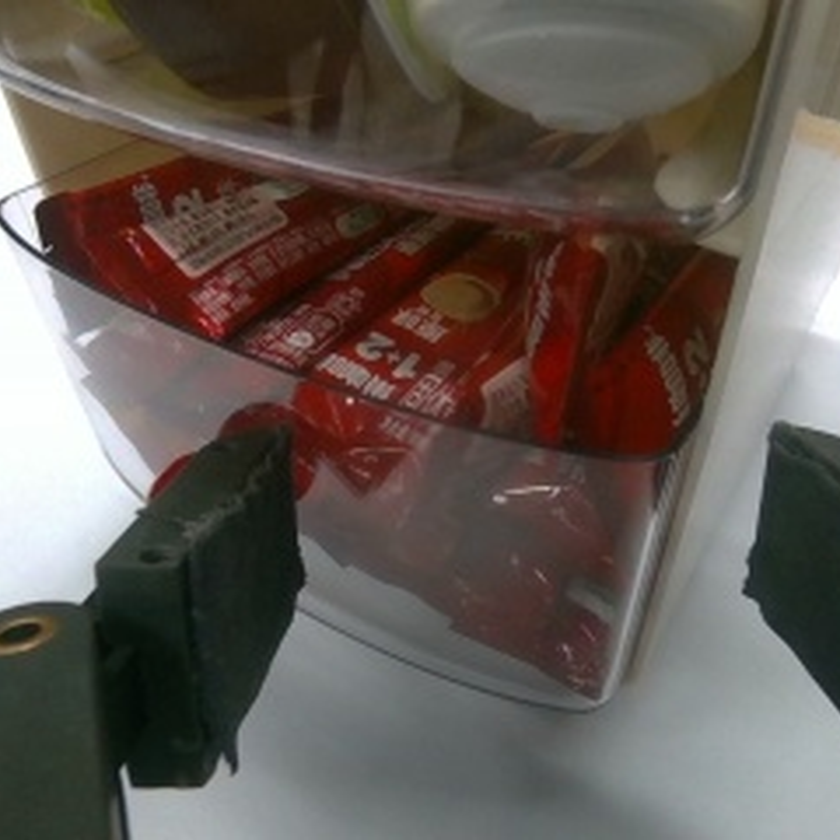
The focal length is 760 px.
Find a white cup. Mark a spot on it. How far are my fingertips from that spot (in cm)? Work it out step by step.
Where the fingertips would meet: at (517, 464), depth ≈ 11.2 cm
White cup: at (575, 43), depth ≈ 6.8 cm
Forward = object depth - fingertip depth = 6.8 - 11.2 = -4.4 cm
Right of the fingertips ≈ 0.2 cm
Down from the fingertips ≈ -4.0 cm
Straight-line distance = sqrt(forward^2 + right^2 + down^2) = sqrt((-4.4)^2 + 0.2^2 + (-4.0)^2) = 5.9 cm
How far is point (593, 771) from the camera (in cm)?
13.8
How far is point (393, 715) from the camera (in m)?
0.15
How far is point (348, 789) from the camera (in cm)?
13.6
